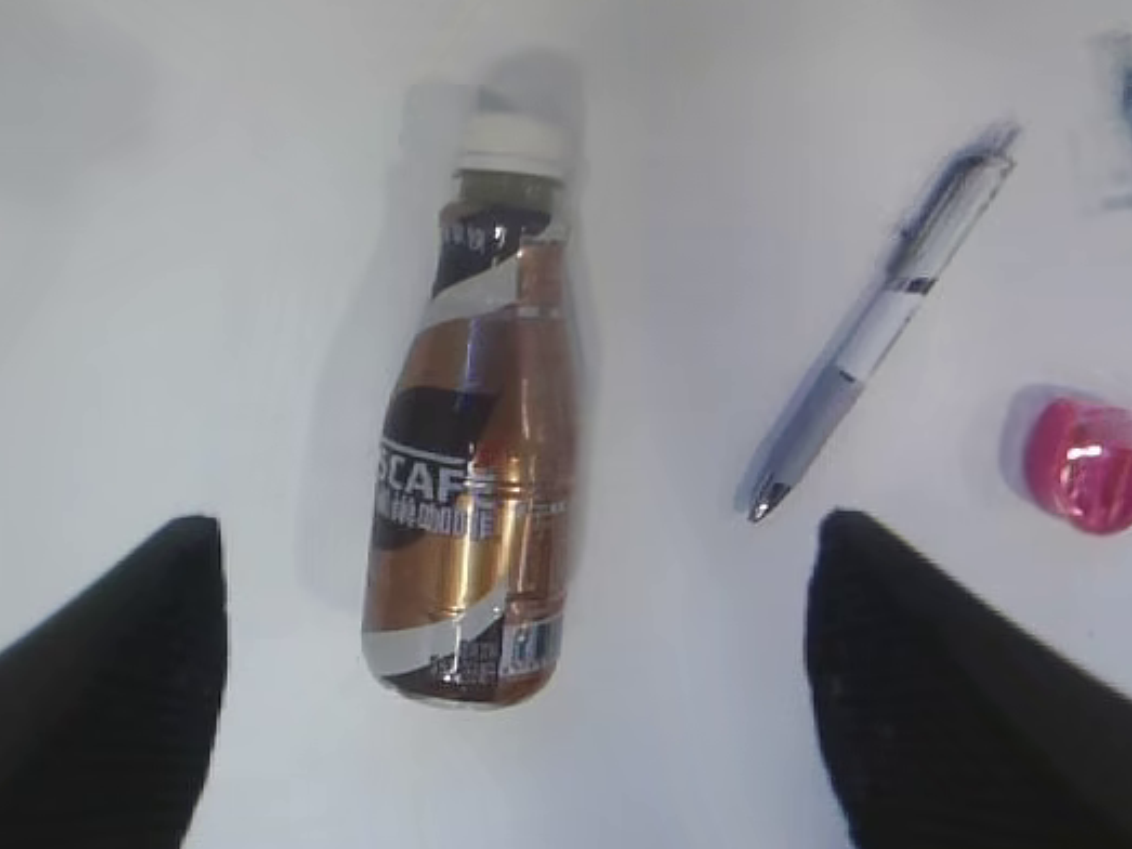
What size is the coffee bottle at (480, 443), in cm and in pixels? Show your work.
Actual size ≈ 16.2 cm
Opposite edges: (454, 705), (514, 110)
Size in the image = √((514 - 454)² + (705 - 110)²) = 598 px
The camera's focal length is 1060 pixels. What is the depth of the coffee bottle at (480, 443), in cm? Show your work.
Depth = focal length × actual size / size in the image = 1060 × 16.2 / 598 = 28.7 cm
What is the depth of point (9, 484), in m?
0.333
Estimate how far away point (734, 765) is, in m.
0.354
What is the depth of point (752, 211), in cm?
33.6
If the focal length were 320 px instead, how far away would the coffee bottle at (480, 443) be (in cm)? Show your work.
Depth = focal length × actual size / size in the image = 320 × 16.2 / 598 = 8.7 cm
